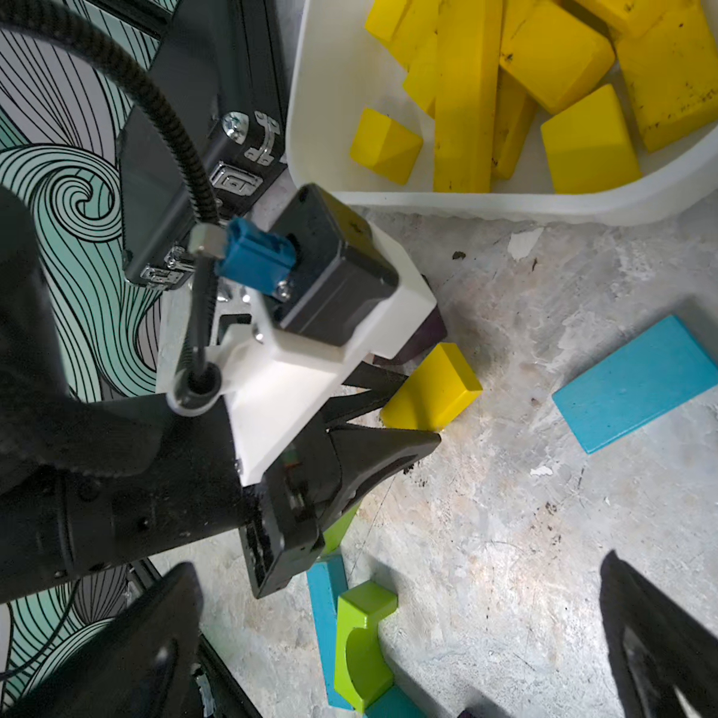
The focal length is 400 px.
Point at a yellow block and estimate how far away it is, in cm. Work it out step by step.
Position in the image: (432, 387)
Edges: (410, 375), (454, 419)
Span in the image = √((454 - 410)² + (419 - 375)²) = 62 px
Actual span ≈ 3.1 cm
Distance from the camera = focal length × actual span / span in the image = 400 × 3.1 / 62 = 20.0 cm
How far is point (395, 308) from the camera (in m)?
0.117
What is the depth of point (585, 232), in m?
0.198
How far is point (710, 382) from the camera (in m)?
0.152
